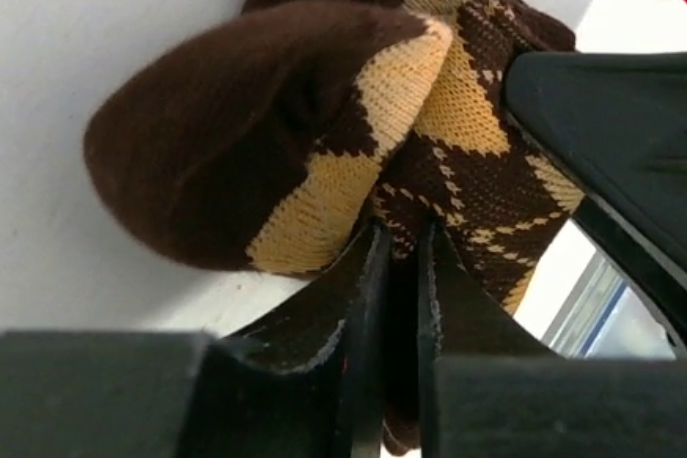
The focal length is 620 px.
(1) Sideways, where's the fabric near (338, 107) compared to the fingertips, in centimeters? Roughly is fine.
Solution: 1 centimeter to the left, roughly.
